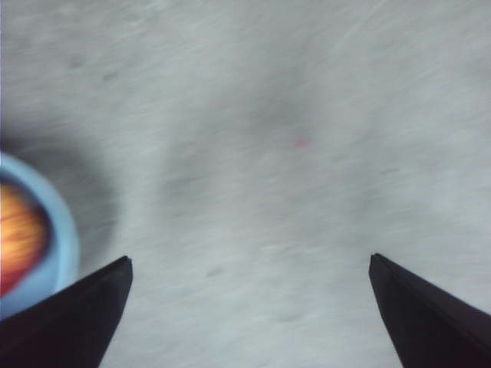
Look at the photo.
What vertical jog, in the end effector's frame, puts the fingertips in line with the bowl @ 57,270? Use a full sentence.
The gripper's vertical error to the bowl @ 57,270, expressed in its own frame, is 0.057 m down.
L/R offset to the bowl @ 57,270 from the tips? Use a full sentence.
The arm's lateral step to align the jaws with the bowl @ 57,270 is 0.122 m left.
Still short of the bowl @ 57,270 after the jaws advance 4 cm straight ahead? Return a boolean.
true
